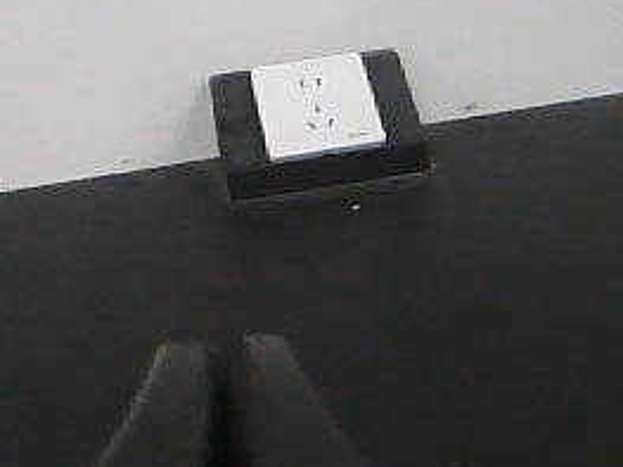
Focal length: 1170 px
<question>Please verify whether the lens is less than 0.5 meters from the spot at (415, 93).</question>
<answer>no</answer>
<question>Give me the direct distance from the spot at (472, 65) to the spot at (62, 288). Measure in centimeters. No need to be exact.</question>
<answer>Around 38 centimeters.</answer>
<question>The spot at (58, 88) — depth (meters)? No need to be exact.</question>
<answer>Roughly 0.86 meters.</answer>
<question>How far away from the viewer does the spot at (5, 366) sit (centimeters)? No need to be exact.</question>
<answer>About 65 centimeters.</answer>
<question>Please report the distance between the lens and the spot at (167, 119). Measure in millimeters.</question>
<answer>About 885 millimeters from the camera.</answer>
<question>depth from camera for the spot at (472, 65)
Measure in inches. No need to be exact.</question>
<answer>Its depth is about 36 inches.</answer>
